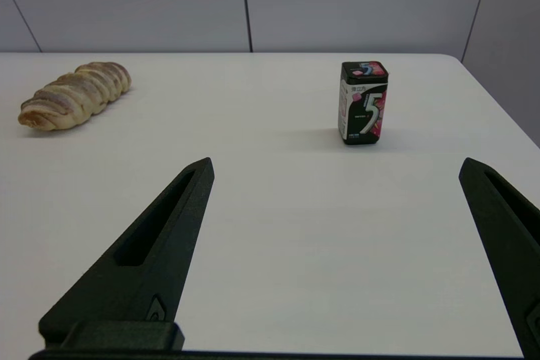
Input: Let's figure out how wide the bread is. Roughly is fine.
Output: Approx. 0.07 meters.
Input: The bread length? Roughly is fine.
Output: Approx. 0.15 meters.
Input: Could you estimate how far the bread is from the camera? Roughly is fine.
Output: Approx. 0.39 meters.
